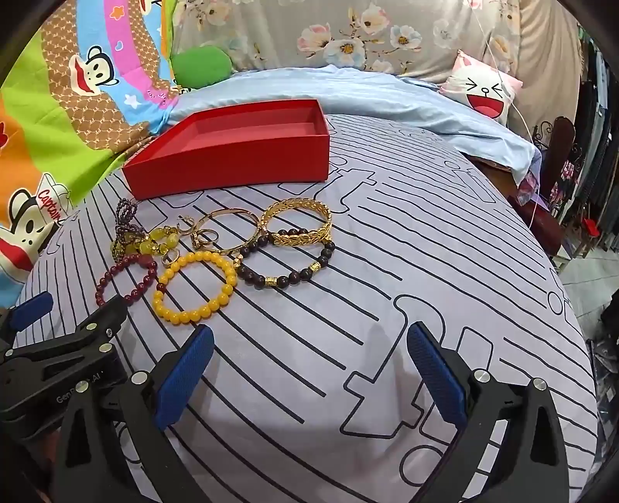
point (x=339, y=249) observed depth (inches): 7
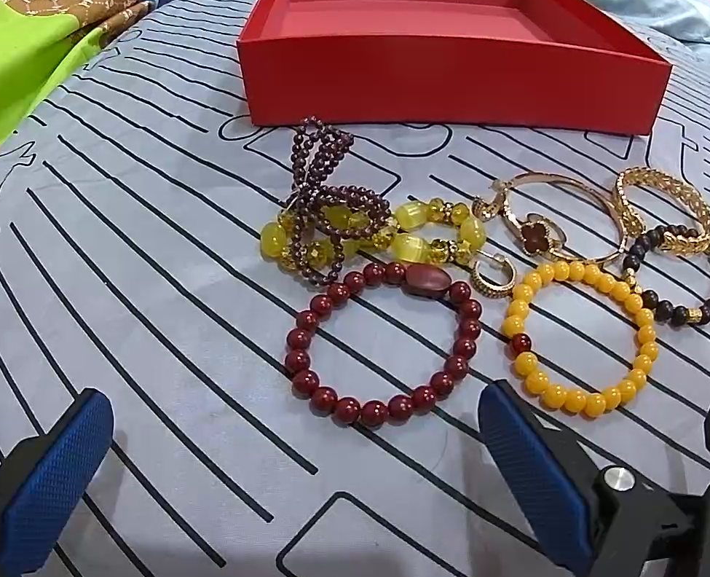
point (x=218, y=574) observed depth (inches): 4
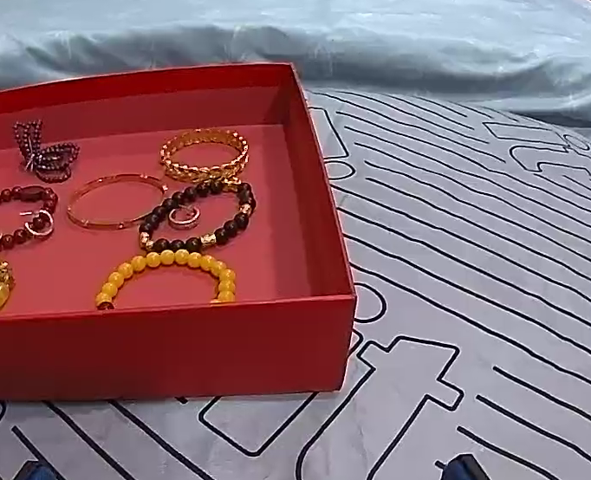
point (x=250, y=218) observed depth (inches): 11
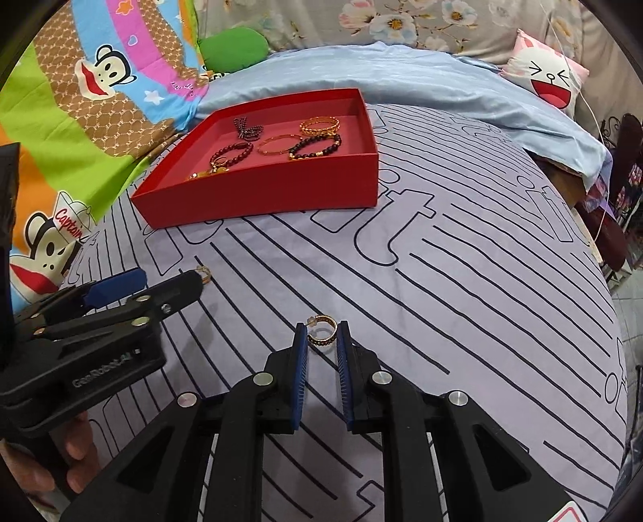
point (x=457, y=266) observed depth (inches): 6
